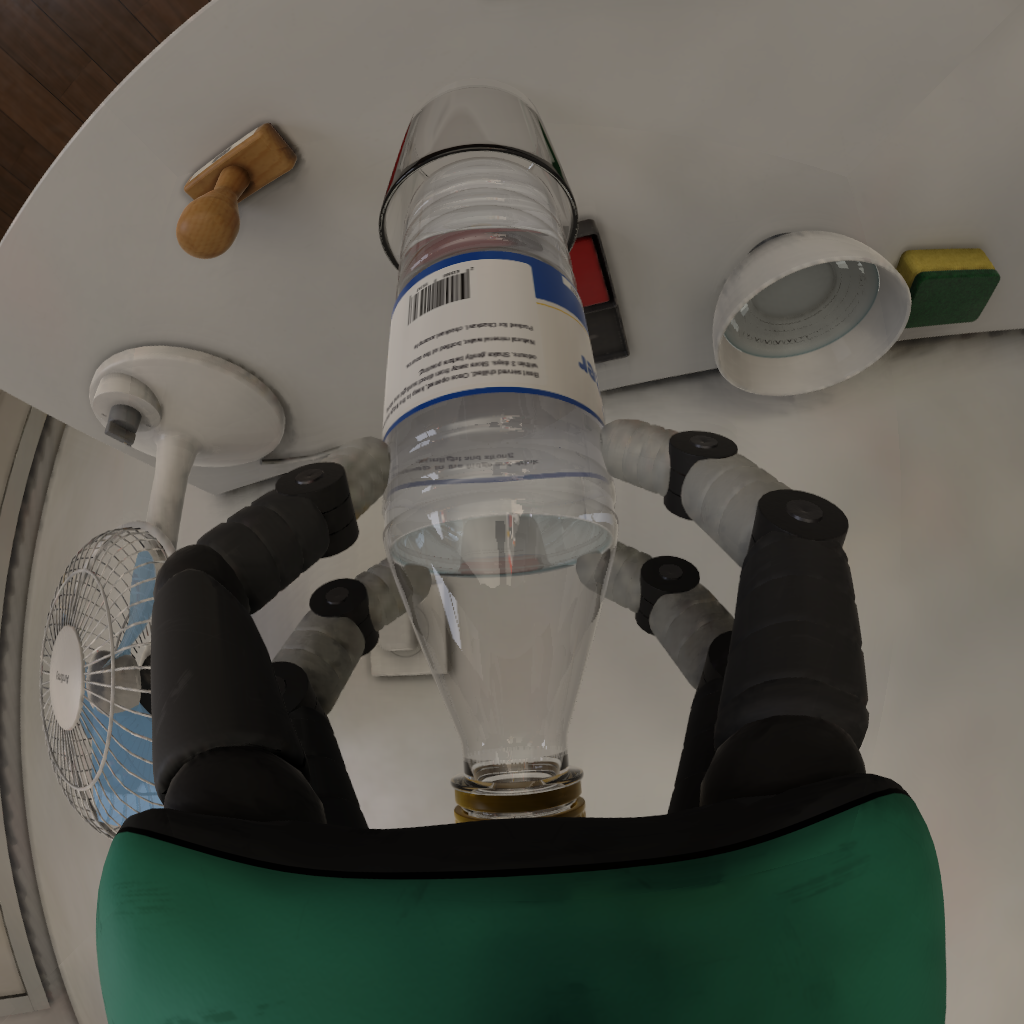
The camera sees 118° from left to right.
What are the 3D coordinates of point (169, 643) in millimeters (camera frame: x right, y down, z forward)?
(-47, 18, 55)

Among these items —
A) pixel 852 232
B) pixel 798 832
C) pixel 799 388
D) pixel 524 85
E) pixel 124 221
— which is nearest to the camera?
pixel 798 832

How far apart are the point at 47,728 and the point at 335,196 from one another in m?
0.457

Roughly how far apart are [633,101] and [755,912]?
11.49 inches

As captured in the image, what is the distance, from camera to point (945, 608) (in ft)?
0.978

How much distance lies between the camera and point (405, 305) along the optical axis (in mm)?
130

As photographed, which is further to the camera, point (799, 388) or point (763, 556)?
point (799, 388)

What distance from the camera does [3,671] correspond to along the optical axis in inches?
29.11

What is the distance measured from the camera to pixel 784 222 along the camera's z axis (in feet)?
0.841

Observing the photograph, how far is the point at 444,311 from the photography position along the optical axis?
0.387 ft

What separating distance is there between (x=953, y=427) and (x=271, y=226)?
0.580 meters

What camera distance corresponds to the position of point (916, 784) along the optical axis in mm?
263

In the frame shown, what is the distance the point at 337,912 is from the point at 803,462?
451 mm

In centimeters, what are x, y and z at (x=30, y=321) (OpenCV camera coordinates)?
(-39.5, -15.6, 24.6)

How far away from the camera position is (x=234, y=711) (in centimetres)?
4.7

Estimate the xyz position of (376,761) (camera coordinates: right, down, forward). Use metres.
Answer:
(-0.131, 0.241, 0.426)

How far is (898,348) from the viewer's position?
14.67 inches

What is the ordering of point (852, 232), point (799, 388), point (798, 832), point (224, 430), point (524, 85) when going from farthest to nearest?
point (224, 430) > point (799, 388) > point (852, 232) > point (524, 85) > point (798, 832)

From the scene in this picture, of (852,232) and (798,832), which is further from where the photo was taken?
(852,232)

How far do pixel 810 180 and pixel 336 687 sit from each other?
1.164 feet

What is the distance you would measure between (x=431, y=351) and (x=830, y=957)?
12.6 cm

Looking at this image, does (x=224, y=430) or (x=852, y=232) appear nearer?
(x=852, y=232)

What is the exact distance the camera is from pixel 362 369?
0.394m
